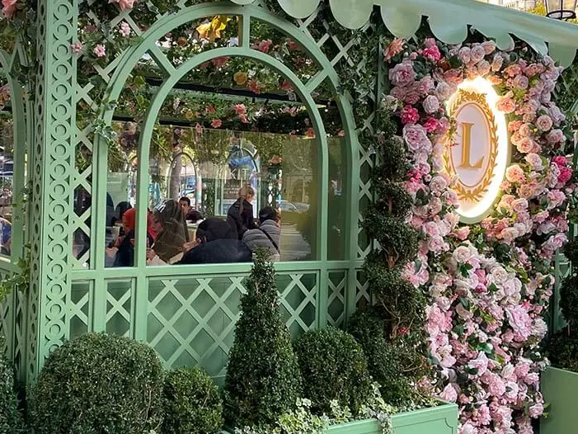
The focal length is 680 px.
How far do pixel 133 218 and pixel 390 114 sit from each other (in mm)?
2060

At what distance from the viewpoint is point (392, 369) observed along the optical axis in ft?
14.1

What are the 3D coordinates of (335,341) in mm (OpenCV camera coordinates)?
(269, 731, 4048)

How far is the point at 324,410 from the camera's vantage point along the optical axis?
392 cm

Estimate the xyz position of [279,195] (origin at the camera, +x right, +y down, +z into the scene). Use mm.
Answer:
(-84, -194, 6006)

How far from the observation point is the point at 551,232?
5.58 m

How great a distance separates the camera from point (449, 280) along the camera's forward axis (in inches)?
193

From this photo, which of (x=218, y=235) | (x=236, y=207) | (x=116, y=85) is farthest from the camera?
(x=236, y=207)

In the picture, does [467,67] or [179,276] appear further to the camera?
[467,67]

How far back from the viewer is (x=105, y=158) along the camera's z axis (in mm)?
3524

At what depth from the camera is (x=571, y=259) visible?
5589 millimetres

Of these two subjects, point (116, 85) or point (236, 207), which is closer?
point (116, 85)

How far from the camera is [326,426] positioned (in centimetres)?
375

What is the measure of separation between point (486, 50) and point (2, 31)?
131 inches

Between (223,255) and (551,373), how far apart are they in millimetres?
2857

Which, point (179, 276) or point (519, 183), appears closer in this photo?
point (179, 276)

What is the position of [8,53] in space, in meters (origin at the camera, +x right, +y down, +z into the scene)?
(-1.68, -0.98, 3.98)

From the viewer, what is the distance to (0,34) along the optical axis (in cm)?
396

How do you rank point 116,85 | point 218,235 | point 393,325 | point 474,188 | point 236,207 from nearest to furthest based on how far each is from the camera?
point 116,85 → point 393,325 → point 474,188 → point 218,235 → point 236,207

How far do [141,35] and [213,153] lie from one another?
5449 millimetres

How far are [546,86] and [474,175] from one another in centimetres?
91

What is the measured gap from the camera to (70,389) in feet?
9.98

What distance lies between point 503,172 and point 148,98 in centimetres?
293
